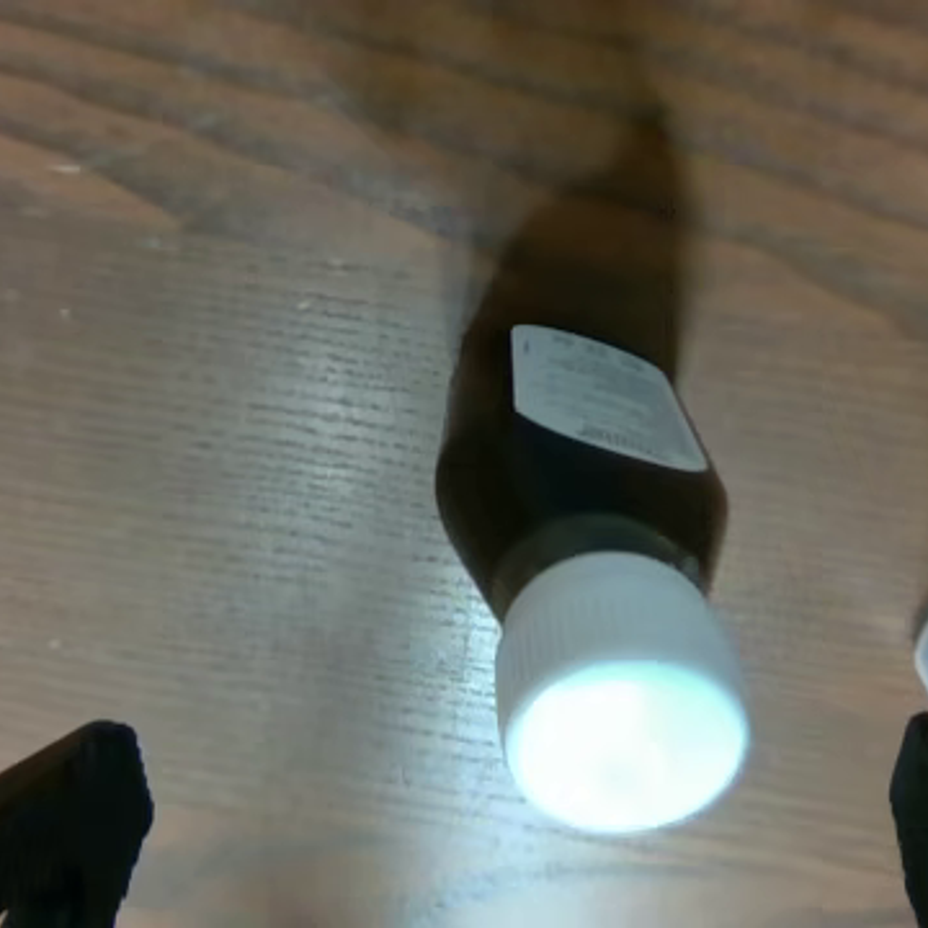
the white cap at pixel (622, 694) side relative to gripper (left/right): Right
